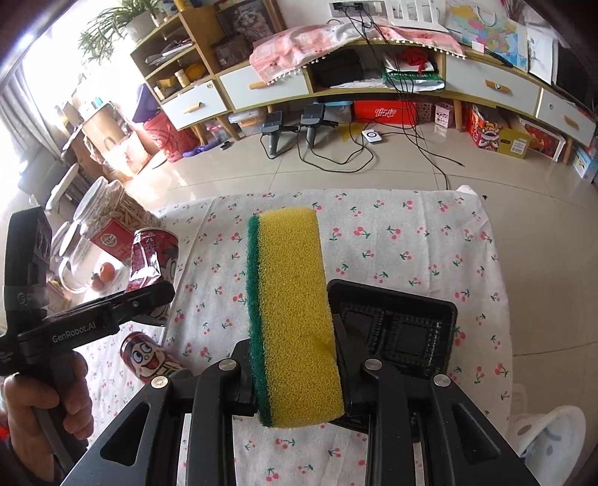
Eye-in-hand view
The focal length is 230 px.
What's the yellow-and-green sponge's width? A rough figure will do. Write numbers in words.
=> three centimetres
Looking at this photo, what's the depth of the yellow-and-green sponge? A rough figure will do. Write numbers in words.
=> eight centimetres
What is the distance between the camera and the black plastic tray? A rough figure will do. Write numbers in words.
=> eighteen centimetres
